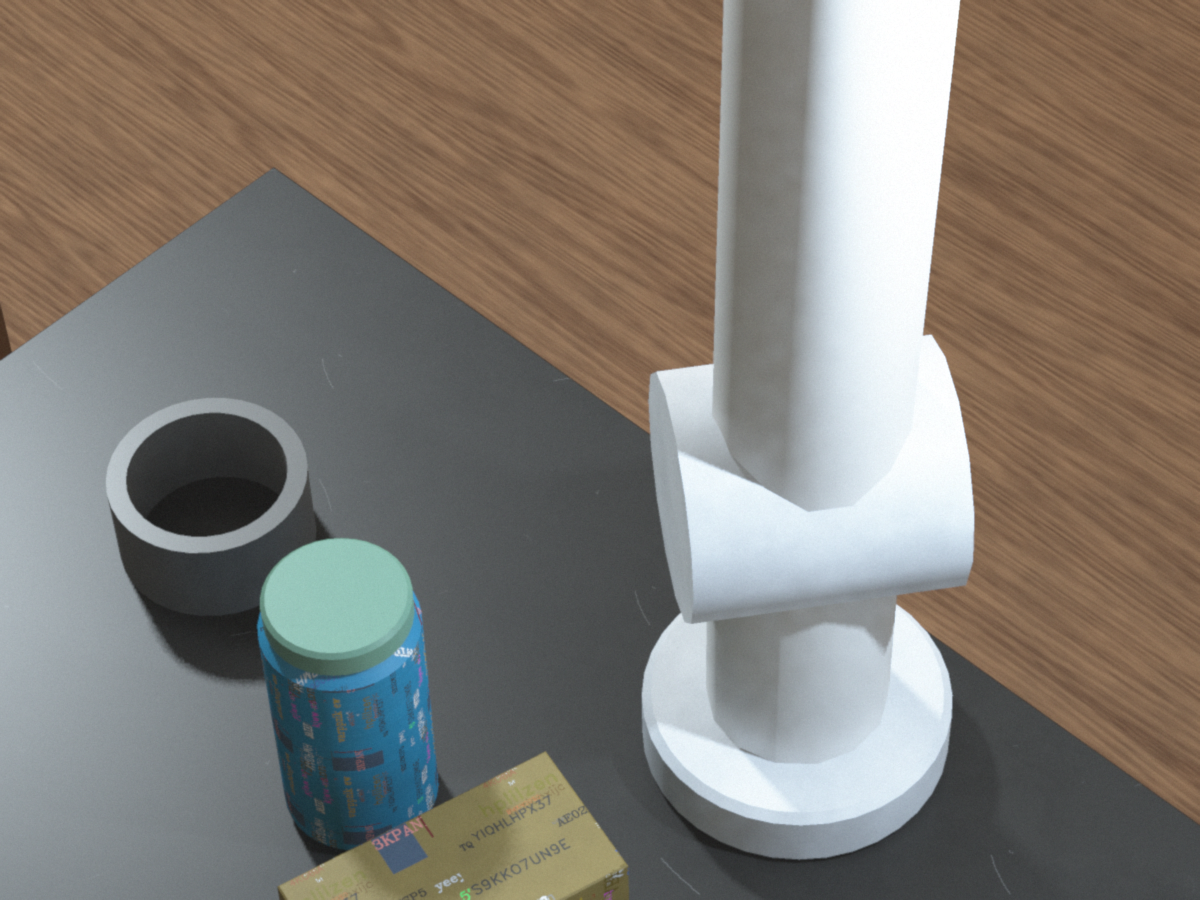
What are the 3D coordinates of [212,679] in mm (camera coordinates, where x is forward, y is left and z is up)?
(1494, 180, -107)

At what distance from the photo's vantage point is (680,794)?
1.42m

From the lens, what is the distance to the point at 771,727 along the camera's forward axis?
139.7 cm

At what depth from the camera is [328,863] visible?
4.407 feet

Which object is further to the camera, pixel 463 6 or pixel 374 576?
pixel 463 6

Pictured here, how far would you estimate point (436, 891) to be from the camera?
1.33m

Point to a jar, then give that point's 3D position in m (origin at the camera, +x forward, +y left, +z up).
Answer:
(348,691), at (1.333, 0.104, -0.100)

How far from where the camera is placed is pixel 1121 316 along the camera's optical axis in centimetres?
290.0

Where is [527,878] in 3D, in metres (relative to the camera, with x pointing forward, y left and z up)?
(1.337, 0.030, -0.178)

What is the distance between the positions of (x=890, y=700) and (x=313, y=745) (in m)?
0.26

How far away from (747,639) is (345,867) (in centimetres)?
19.4

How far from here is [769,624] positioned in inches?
52.84

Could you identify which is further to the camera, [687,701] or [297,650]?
[687,701]

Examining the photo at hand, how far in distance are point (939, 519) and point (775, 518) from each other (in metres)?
0.07

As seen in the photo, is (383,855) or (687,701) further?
(687,701)

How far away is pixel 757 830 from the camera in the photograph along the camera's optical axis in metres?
1.41

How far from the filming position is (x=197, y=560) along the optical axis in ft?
4.87

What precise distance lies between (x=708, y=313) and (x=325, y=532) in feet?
4.57
